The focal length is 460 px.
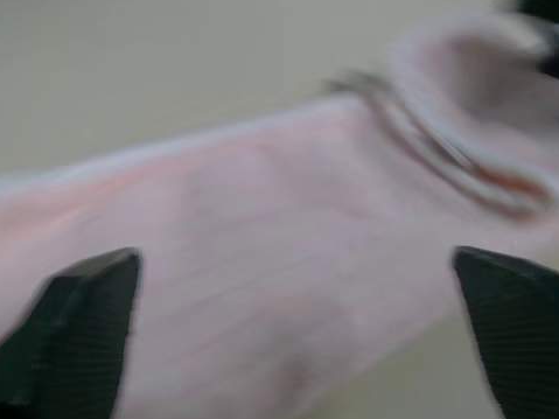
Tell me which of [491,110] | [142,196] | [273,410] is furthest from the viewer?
[491,110]

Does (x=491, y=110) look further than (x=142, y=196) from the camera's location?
Yes

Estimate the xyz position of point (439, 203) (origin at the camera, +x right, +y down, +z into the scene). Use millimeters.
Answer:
(68, -2, 201)

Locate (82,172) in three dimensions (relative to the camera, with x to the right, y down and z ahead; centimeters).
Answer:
(-7.7, -1.5, 17.7)

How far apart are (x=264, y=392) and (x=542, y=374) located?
0.076 meters

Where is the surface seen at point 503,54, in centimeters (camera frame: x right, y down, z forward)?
(11.9, -8.3, 25.1)

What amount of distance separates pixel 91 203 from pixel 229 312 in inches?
2.77

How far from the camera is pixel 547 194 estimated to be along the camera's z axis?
8.05 inches

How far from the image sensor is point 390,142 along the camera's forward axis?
22.4 cm

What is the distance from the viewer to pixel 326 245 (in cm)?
17.6

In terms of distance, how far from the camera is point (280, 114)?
0.749 ft

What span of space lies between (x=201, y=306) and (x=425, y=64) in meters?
0.179

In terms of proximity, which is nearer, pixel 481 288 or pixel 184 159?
pixel 481 288

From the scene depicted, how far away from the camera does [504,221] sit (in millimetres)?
198

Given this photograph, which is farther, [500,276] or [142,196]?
[142,196]

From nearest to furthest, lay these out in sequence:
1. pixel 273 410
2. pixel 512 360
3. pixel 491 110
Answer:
1. pixel 512 360
2. pixel 273 410
3. pixel 491 110

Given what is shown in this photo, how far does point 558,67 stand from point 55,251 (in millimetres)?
239

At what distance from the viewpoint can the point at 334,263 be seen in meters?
0.169

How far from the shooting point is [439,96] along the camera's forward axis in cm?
24.0

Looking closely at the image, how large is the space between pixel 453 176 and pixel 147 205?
13.2cm

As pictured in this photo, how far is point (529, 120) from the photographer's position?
243 mm

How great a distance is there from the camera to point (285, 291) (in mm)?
156

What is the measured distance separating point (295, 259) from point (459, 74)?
0.151 m
